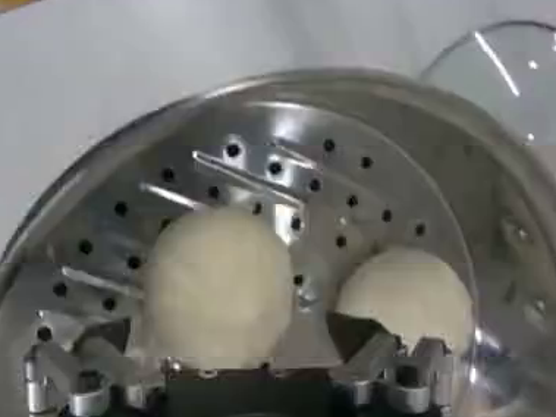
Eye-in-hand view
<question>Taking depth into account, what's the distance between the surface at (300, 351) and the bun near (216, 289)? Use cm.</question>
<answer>They're about 9.4 cm apart.</answer>
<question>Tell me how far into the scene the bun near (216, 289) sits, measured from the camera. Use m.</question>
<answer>Looks like 0.197 m.</answer>
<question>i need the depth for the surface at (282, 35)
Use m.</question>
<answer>About 0.407 m from the camera.</answer>
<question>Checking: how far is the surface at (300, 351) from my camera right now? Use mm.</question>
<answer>Looks like 270 mm.</answer>
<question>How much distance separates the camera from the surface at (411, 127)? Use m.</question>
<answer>About 0.257 m from the camera.</answer>
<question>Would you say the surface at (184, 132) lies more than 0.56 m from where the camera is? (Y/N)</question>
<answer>N</answer>
